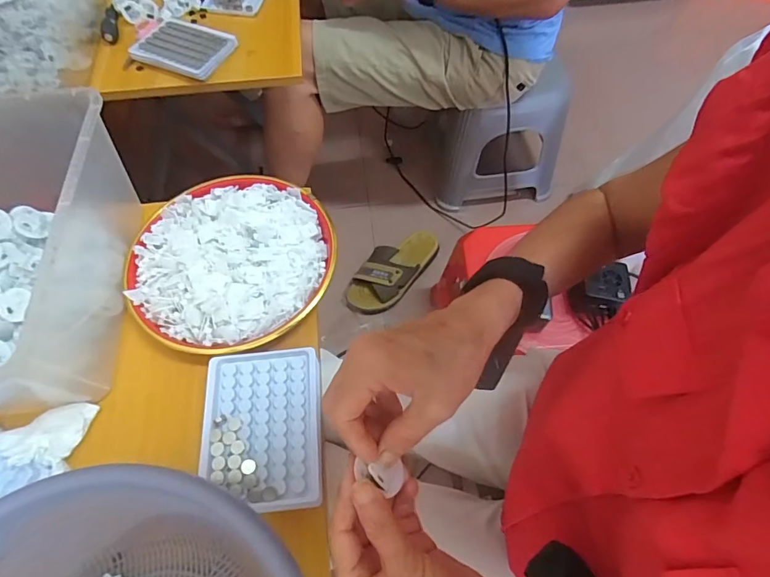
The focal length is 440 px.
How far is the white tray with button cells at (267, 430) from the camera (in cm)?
38.1
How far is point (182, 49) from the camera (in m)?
0.655
